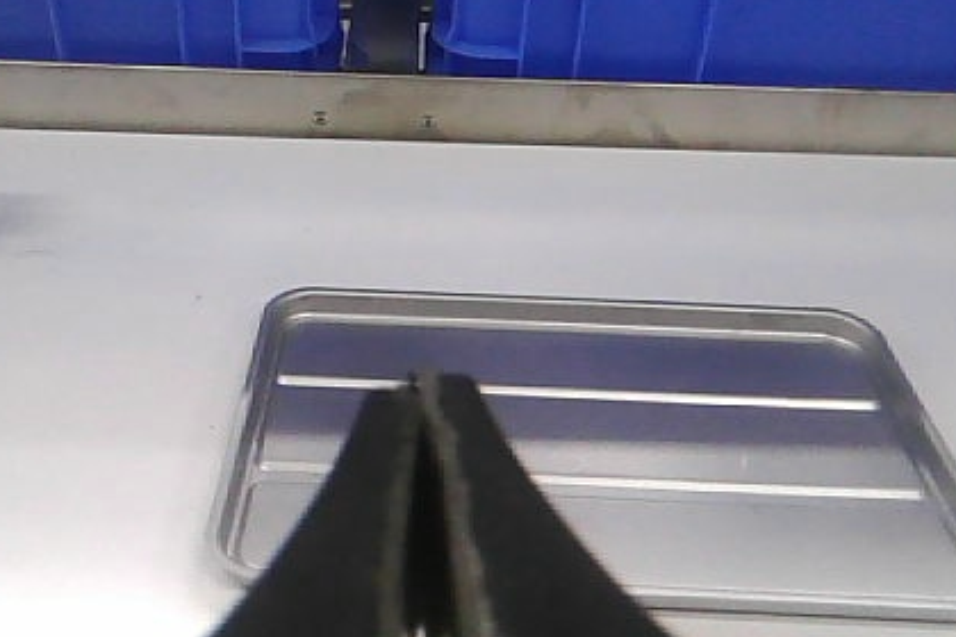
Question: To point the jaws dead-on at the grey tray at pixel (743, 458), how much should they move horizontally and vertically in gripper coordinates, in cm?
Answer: right: 11.0 cm / down: 15.5 cm

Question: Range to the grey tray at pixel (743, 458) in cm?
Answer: 37.7 cm

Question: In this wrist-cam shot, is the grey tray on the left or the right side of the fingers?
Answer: right

